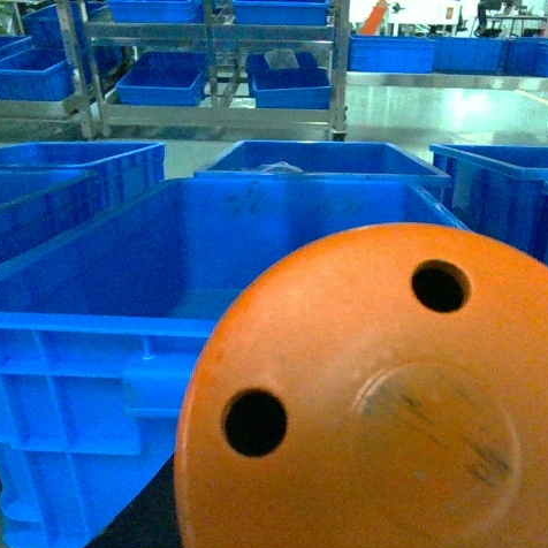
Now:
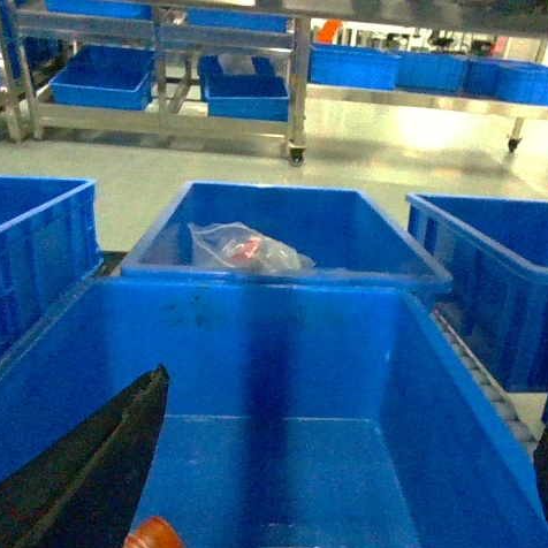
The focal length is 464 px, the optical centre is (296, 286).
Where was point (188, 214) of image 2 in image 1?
[240, 162]
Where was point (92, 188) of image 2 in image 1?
[163, 147]
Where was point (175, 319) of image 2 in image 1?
[235, 208]
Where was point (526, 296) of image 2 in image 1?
[518, 193]
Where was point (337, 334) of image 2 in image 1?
[358, 218]
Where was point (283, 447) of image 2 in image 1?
hidden
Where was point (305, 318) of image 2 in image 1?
[333, 205]
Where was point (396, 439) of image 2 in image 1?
hidden
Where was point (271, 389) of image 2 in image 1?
hidden
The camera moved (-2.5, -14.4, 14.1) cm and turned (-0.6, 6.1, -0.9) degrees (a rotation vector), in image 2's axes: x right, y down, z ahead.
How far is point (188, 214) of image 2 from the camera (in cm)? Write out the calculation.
In image 1: (240, 162)
Lens distortion: small
Corrected for the turn = (240, 162) rotated by (0.6, -6.1, 0.9) degrees = (191, 153)
Parallax in y = 153 - 214 = -61 px
Pixels from centre = 153 - 286 = -133 px
Depth = (focal length · move down - pixels from centre · move ahead) / parallax = (464 · (-14.4) - (-133) · 14.1) / (-61) = (-6681.6 - (-1875.3)) / (-61) = -4806.3 / (-61) = 78.8 cm
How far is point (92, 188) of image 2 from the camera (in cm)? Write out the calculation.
In image 1: (163, 147)
Lens distortion: small
Corrected for the turn = (163, 147) rotated by (0.6, -6.1, 0.9) degrees = (109, 134)
Parallax in y = 134 - 188 = -54 px
Pixels from centre = 134 - 286 = -152 px
Depth = (focal length · move down - pixels from centre · move ahead) / parallax = (464 · (-14.4) - (-152) · 14.1) / (-54) = (-6681.6 - (-2143.2)) / (-54) = -4538.4 / (-54) = 84.0 cm
